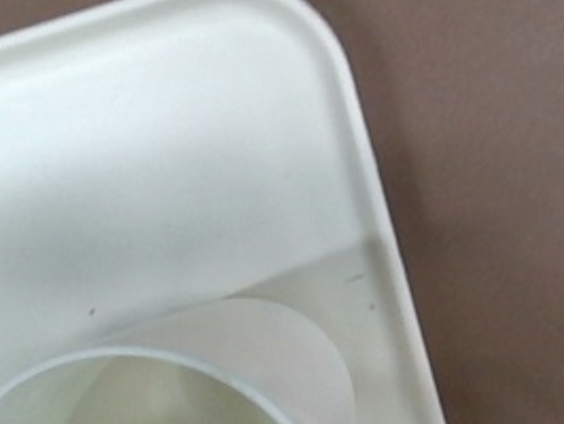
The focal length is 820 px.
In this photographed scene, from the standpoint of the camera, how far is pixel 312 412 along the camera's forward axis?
0.16m

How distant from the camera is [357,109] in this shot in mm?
209

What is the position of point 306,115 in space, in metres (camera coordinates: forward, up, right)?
(0.215, 0.025, 0.007)

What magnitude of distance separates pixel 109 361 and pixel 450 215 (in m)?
0.09

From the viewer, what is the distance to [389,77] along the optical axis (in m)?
0.21

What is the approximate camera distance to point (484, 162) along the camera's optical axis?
21.3 centimetres

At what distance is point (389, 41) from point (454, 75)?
0.02 meters

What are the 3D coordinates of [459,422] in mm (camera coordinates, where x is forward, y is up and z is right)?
(222, -58, 49)

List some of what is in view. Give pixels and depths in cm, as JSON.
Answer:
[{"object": "tray", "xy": [28, 185], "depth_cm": 23.5}]

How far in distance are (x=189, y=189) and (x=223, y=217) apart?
0.038 ft

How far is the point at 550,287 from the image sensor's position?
212 millimetres

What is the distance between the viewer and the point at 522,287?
0.21 metres

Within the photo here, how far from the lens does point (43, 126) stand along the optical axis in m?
0.23

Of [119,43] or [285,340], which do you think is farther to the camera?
[119,43]

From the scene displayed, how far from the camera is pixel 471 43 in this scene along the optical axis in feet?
0.69

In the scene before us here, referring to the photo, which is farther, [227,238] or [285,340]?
[227,238]

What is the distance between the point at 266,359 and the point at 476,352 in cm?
7.6
